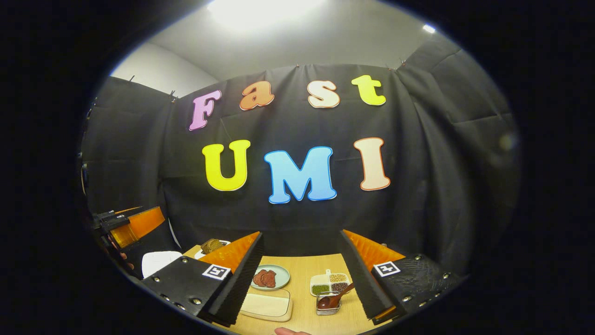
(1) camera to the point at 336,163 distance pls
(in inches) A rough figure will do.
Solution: 30 inches
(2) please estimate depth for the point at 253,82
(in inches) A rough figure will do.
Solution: 33 inches
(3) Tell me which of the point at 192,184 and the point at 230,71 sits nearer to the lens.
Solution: the point at 192,184
